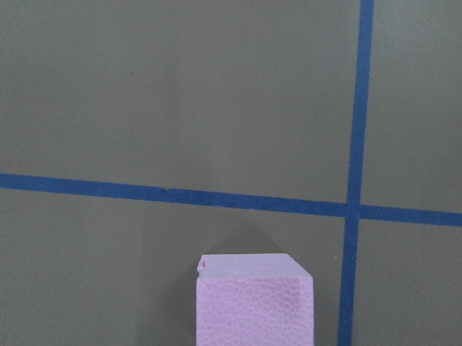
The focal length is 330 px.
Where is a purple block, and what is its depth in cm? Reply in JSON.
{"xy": [254, 302], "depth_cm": 16.6}
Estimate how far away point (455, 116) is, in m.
0.245
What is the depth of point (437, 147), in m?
0.244
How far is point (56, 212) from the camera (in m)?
0.229
